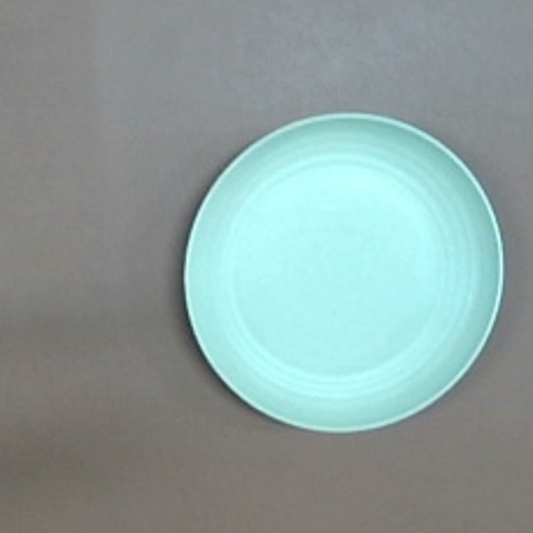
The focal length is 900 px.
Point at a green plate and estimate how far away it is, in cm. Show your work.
Position in the image: (347, 257)
Endpoints: (185, 273), (501, 273)
Size in pixels = 501 - 185 = 316 px
Actual size ≈ 22.7 cm
Distance = focal length × actual size / size in pixels = 900 × 22.7 / 316 = 64.7 cm
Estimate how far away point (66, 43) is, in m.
0.634
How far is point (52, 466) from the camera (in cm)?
68.9
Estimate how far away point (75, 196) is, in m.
0.653
